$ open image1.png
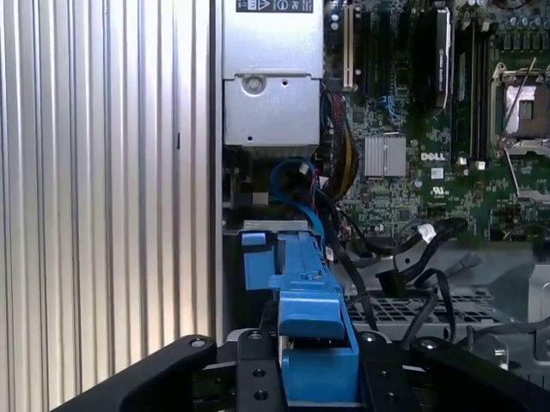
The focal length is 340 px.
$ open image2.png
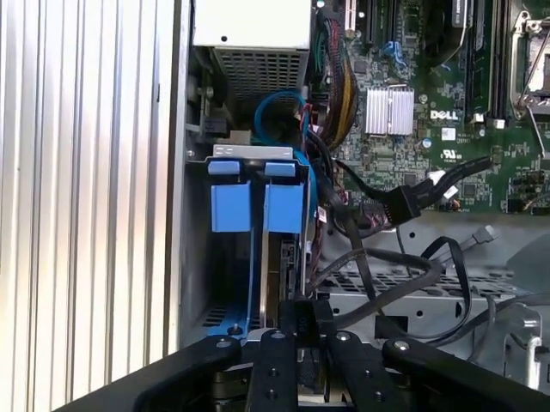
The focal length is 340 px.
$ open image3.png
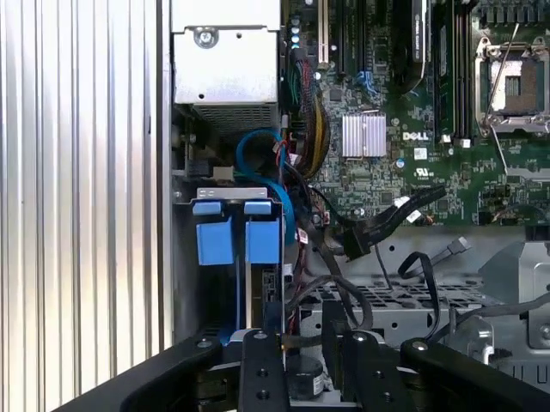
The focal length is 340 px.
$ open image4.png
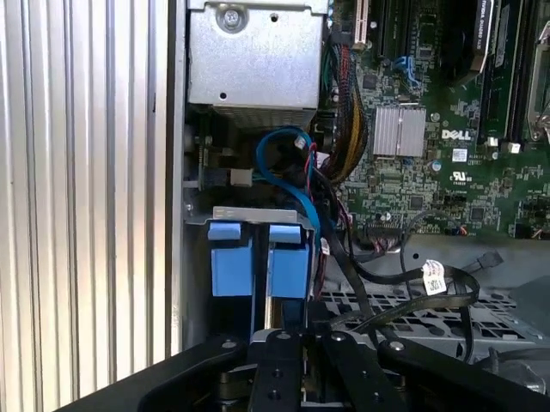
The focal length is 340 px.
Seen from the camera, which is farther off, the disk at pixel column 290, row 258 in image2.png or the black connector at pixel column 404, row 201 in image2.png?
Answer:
the black connector
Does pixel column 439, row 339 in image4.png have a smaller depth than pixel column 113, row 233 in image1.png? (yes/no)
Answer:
yes
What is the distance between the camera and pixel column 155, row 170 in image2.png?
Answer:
roughly 345 mm
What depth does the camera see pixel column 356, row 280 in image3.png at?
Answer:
roughly 359 mm
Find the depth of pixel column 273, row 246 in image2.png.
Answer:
roughly 194 mm
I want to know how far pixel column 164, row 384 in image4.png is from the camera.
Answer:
roughly 85 mm
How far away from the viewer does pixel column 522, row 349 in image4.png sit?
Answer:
roughly 213 mm
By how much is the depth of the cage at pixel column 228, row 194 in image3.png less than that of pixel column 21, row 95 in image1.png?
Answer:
173 mm
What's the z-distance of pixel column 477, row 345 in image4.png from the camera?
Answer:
roughly 240 mm
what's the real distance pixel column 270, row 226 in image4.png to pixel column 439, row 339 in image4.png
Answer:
roughly 161 mm
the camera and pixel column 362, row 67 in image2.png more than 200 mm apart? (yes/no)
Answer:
yes
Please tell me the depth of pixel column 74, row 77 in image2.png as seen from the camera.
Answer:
roughly 345 mm
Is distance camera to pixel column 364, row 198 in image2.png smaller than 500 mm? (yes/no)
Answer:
yes
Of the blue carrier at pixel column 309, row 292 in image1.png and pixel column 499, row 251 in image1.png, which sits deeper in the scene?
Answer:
pixel column 499, row 251 in image1.png
